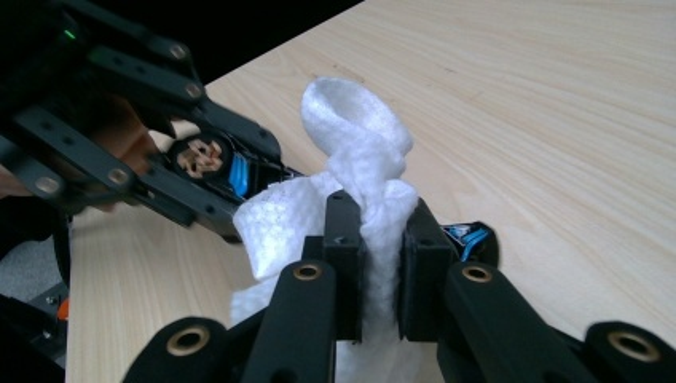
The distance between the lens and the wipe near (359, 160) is 9.4 centimetres.
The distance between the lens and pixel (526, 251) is 17.5 centimetres.
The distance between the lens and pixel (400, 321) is 8.2 centimetres.
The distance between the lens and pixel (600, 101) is 22.8 centimetres.
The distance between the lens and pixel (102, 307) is 22.7 centimetres.
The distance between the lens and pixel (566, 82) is 25.0 centimetres.
